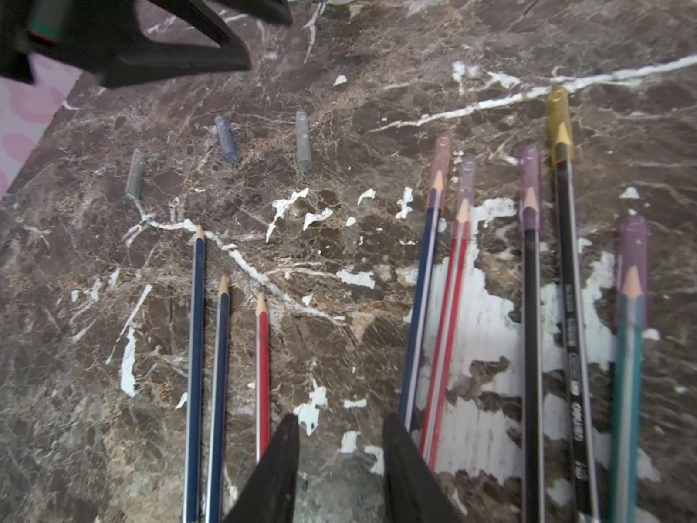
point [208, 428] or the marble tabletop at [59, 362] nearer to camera point [208, 428]
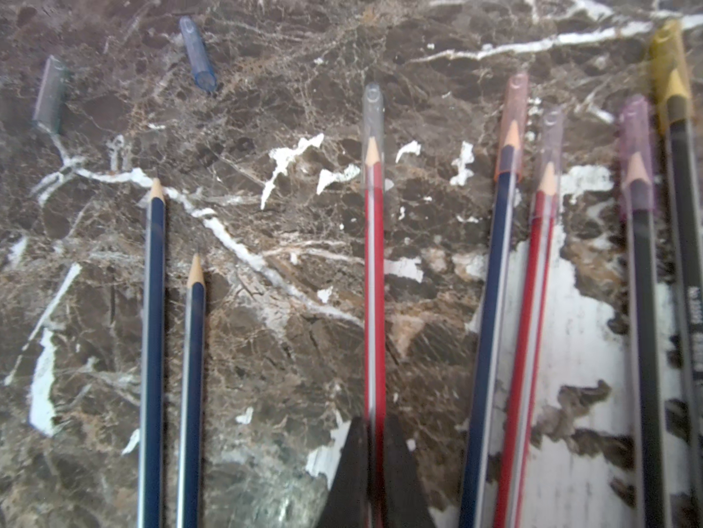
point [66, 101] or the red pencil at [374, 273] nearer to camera red pencil at [374, 273]
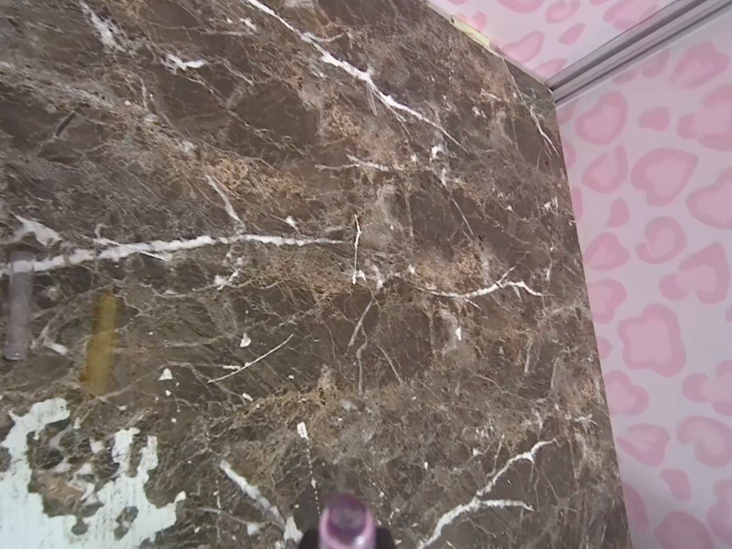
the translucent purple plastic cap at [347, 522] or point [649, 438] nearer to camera translucent purple plastic cap at [347, 522]
